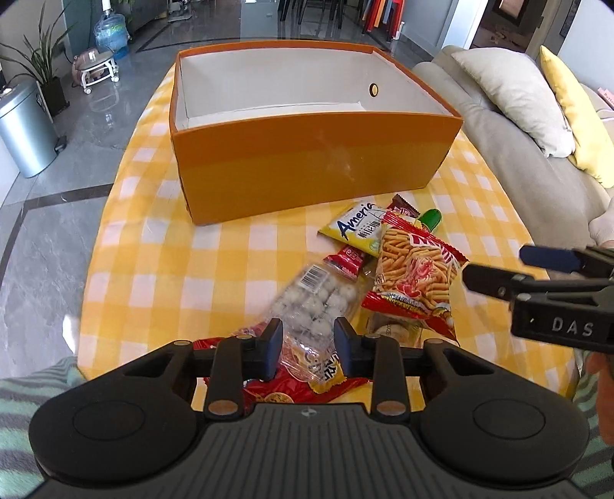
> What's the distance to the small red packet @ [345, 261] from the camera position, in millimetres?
~263 millimetres
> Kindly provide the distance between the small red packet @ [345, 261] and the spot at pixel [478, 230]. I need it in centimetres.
~20.2 centimetres
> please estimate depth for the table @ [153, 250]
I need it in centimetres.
~25.0 centimetres
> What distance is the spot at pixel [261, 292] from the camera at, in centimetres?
~24.8 centimetres
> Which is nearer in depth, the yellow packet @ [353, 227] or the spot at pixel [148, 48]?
The yellow packet @ [353, 227]
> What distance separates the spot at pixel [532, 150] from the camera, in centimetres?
~50.8 centimetres
